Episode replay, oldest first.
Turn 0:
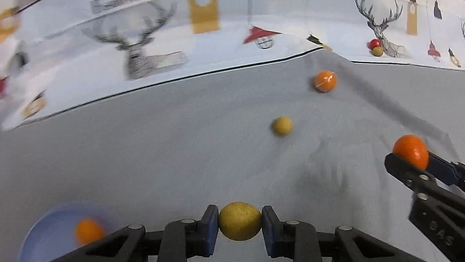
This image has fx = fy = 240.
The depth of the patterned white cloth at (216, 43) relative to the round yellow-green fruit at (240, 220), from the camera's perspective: farther.
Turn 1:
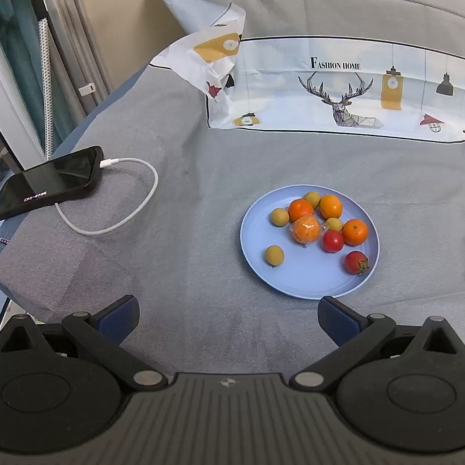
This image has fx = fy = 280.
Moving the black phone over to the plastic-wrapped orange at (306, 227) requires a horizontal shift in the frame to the right.
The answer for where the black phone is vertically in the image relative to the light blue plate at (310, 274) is up.
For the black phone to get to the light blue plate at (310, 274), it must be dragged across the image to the right.
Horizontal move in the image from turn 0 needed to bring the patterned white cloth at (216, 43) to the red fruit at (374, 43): right.
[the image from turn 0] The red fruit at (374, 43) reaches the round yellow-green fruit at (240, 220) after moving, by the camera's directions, 12.8 in left, 12.0 in down and 14.1 in back.
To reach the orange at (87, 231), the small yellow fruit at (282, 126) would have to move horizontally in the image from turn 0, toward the left.
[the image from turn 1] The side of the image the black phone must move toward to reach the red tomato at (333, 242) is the right.
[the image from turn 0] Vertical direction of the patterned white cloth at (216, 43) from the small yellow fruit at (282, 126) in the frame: up
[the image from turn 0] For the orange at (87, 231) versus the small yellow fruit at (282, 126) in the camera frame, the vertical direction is down.
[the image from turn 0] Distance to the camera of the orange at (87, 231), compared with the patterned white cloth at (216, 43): closer.
